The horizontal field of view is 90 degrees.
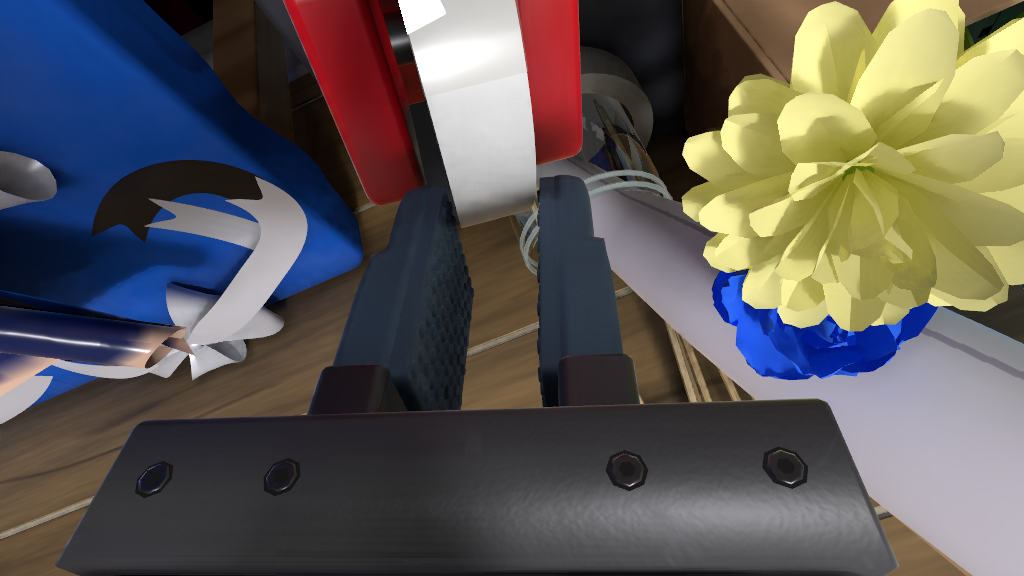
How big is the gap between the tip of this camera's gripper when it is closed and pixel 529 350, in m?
0.17

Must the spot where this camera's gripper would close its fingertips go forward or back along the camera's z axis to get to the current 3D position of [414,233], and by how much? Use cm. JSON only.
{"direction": "back", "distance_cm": 2.5}

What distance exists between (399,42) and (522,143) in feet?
0.15

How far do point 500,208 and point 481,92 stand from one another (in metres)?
0.03

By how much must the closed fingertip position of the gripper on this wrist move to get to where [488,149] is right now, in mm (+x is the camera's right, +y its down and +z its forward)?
(-2, -14, -35)

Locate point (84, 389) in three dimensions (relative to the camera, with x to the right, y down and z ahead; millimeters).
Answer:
(-317, 75, 382)

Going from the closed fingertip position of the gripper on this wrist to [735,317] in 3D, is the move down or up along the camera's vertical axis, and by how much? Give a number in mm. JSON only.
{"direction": "down", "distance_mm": 20}

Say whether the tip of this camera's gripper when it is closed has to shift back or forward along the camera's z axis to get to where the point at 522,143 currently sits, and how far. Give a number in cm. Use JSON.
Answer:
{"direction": "back", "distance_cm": 3.4}

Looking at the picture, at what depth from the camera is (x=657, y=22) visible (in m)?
0.24

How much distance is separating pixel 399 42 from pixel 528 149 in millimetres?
45

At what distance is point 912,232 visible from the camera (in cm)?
7.9

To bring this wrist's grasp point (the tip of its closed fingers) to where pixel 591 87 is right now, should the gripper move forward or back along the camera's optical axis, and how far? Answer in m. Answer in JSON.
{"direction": "forward", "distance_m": 0.107}

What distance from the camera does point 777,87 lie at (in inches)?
3.21

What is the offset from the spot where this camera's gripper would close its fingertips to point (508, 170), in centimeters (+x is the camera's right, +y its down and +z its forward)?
(0.2, -1.1, -2.9)

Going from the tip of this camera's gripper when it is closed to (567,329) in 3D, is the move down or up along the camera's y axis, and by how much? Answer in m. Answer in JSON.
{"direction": "down", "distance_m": 0.019}

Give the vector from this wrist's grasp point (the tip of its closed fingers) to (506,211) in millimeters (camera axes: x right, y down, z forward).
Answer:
(1, -6, -11)

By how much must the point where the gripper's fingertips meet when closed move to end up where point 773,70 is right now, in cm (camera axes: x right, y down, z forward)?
(9.4, -6.4, 4.9)

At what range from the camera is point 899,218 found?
0.272ft

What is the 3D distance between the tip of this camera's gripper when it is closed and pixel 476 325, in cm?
18.0

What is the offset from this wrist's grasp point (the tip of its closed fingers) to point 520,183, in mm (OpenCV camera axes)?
(4, -10, -24)
